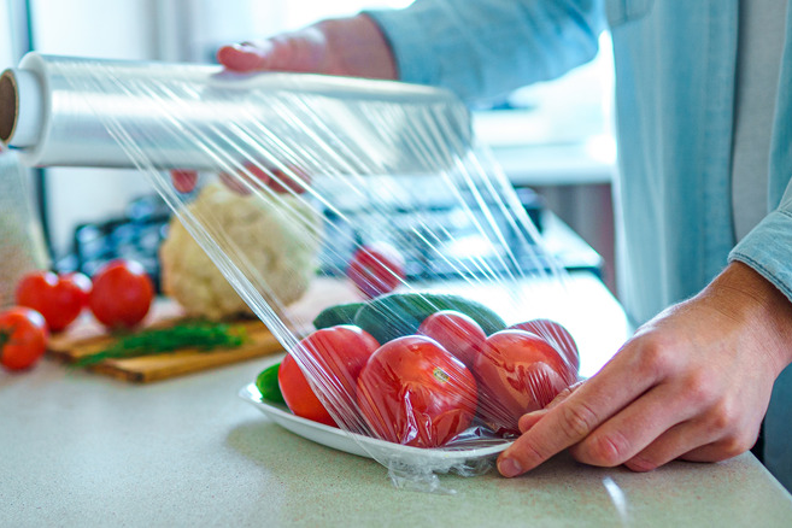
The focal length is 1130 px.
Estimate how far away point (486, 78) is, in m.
1.023
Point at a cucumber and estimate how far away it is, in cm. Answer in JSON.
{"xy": [416, 311], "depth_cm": 69.7}
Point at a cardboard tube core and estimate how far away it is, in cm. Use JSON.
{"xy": [17, 109], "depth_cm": 67.9}
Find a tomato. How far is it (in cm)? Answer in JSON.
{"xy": [416, 393], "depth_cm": 63.8}
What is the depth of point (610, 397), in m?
0.606
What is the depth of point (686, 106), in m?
0.860
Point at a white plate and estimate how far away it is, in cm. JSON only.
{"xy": [365, 441], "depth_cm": 64.9}
